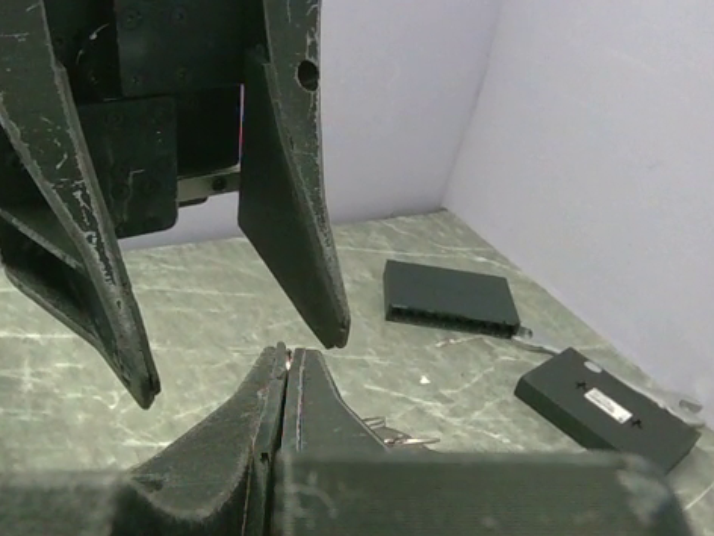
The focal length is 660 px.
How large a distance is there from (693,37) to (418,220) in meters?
0.435

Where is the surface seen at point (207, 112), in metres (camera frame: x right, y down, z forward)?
(-0.051, -0.053, 0.221)

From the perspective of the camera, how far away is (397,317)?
790mm

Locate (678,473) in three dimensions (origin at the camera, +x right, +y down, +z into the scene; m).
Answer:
(0.318, 0.204, 0.662)

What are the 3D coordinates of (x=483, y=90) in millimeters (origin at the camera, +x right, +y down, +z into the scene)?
(185, -263, 988)

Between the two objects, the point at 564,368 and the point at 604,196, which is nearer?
the point at 564,368

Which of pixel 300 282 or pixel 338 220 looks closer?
pixel 300 282

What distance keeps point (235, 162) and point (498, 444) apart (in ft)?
1.619

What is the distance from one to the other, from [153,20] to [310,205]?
0.227ft

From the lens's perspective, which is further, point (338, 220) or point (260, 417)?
point (338, 220)

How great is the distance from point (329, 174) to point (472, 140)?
9.35 inches

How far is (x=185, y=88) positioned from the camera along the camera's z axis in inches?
8.08

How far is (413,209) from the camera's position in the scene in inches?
42.27

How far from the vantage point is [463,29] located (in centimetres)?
92.5

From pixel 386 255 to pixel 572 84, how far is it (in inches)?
12.74

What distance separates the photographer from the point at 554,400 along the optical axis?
0.684 meters

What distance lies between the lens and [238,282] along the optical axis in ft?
2.625

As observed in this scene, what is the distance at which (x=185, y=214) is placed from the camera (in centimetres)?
85.3

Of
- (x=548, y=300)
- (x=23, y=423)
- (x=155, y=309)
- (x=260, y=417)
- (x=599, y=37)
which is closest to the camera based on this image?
(x=260, y=417)

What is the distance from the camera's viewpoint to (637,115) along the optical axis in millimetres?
778

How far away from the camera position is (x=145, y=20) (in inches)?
7.23

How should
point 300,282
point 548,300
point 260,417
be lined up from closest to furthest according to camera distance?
point 260,417 → point 300,282 → point 548,300

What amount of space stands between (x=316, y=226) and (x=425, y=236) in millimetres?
793
